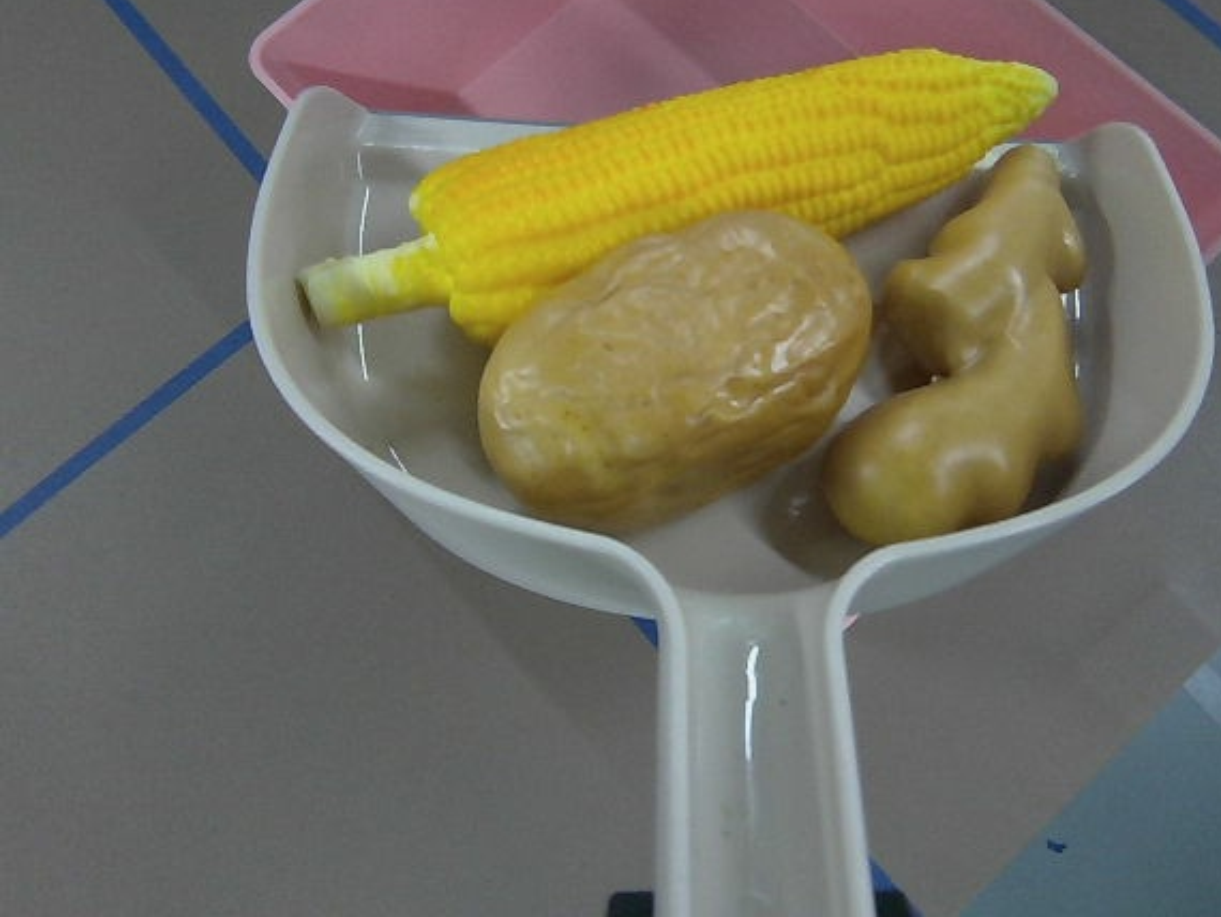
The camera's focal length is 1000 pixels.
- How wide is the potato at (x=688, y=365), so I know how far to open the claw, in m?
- About 0.057 m across.
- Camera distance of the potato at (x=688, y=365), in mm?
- It's roughly 202 mm from the lens.
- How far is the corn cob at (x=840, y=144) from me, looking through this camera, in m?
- Depth: 0.225 m.
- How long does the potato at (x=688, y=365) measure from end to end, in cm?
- Around 8.8 cm, longest side.
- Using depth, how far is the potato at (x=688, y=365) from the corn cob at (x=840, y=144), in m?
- Around 0.066 m.
